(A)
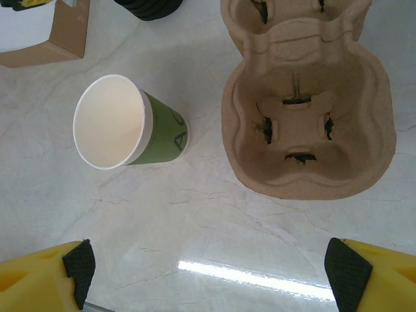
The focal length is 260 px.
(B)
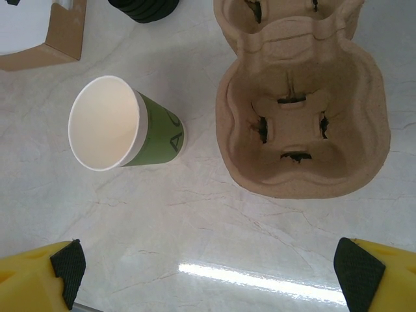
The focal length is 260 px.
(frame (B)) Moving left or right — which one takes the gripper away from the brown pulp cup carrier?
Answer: Left
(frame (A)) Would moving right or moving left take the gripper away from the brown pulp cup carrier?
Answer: Left
